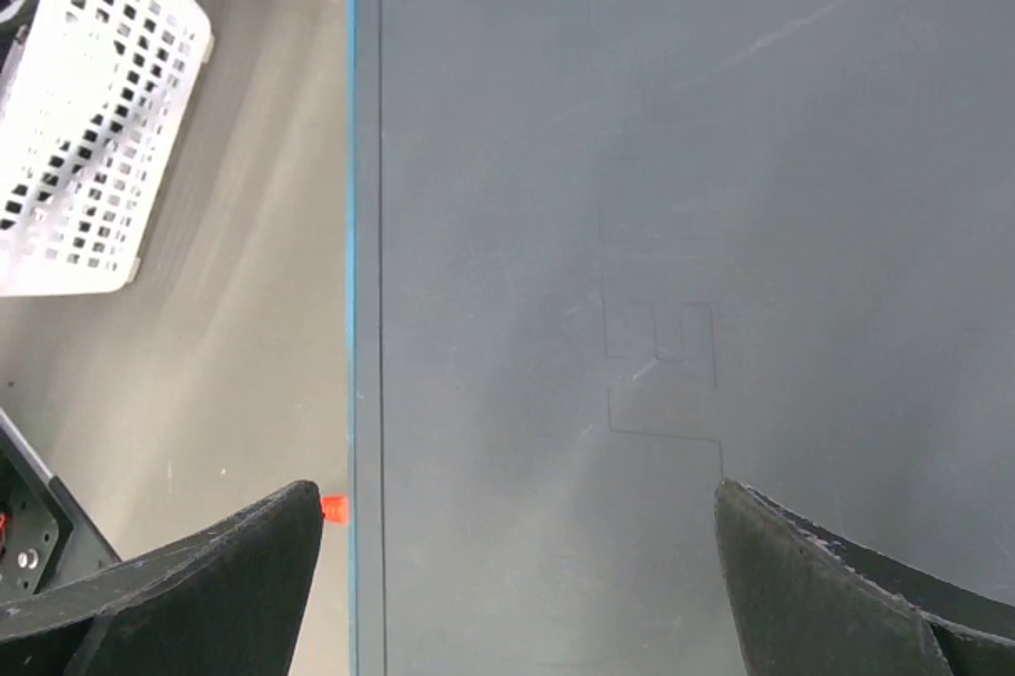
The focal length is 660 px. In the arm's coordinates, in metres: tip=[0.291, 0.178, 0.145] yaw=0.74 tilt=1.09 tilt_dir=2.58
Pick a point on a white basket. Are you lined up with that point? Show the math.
White basket: at (97, 82)
Going straight down, the gripper lands at: (633, 499)
Offset right in the image ≈ -0.298 m
Offset up in the image ≈ 0.230 m
Image right, in the arm's axes = (cos(yaw), sin(yaw)) = (cos(0.74), sin(0.74)) = (0.738, 0.674)
Image up, in the arm's axes = (-sin(yaw), cos(yaw)) = (-0.674, 0.738)
Move = offset right * image right + offset up * image up = -0.298 * (0.738, 0.674) + 0.230 * (-0.674, 0.738) = (-0.375, -0.031) m
Goal = tip + move = (0.291, 0.178) + (-0.375, -0.031) = (-0.084, 0.147) m
Distance to move = sqrt((-0.375)^2 + (-0.031)^2) = 0.376 m
Lined up (within 0.02 m)? 0.376 >= 0.02, so no
